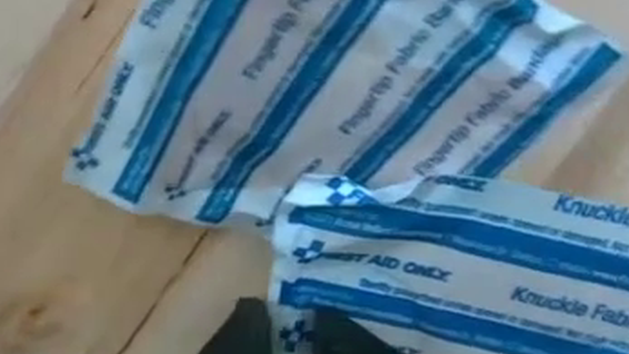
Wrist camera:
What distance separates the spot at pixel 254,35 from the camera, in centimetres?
9.0

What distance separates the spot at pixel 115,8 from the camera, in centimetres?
8.6

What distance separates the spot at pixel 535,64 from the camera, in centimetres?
9.8

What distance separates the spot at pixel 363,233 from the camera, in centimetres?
9.7

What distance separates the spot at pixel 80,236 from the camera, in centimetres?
9.0

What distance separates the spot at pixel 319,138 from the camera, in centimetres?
9.4

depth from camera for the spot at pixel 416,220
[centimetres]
9.9

